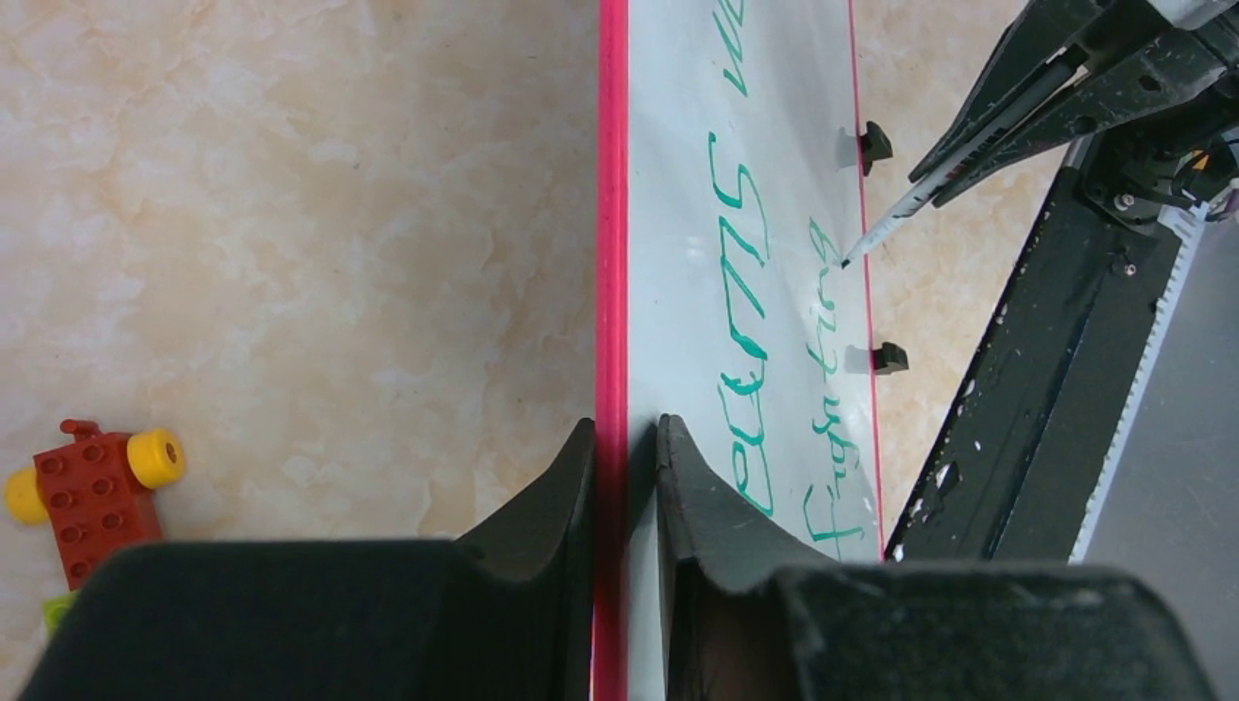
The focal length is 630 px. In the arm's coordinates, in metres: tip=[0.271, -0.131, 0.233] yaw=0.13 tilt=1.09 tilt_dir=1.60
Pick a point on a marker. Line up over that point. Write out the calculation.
Marker: at (1060, 69)
Where the gripper would land: (630, 432)
Offset right in the image ≈ 0.164 m
Offset up in the image ≈ 0.136 m
Image right, in the arm's axes = (cos(yaw), sin(yaw)) = (cos(0.13), sin(0.13)) = (0.992, 0.130)
Image up, in the arm's axes = (-sin(yaw), cos(yaw)) = (-0.130, 0.992)
Move = offset right × image right + offset up × image up = 0.164 × (0.992, 0.130) + 0.136 × (-0.130, 0.992) = (0.145, 0.156) m
New position = tip + move = (0.271, -0.131) + (0.145, 0.156) = (0.416, 0.025) m
Distance to move = √(0.145² + 0.156²) = 0.213 m
Already lined up (within 0.02 m)? 0.213 ≥ 0.02, so no
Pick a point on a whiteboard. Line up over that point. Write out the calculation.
Whiteboard: at (745, 303)
Where the gripper would land: (630, 432)
Offset right in the image ≈ 0.045 m
Offset up in the image ≈ 0.046 m
Image right, in the arm's axes = (cos(yaw), sin(yaw)) = (cos(0.13), sin(0.13)) = (0.992, 0.130)
Image up, in the arm's axes = (-sin(yaw), cos(yaw)) = (-0.130, 0.992)
Move = offset right × image right + offset up × image up = 0.045 × (0.992, 0.130) + 0.046 × (-0.130, 0.992) = (0.039, 0.051) m
New position = tip + move = (0.271, -0.131) + (0.039, 0.051) = (0.310, -0.080) m
Distance to move = √(0.039² + 0.051²) = 0.064 m
Already lined up (within 0.02 m)? 0.064 ≥ 0.02, so no
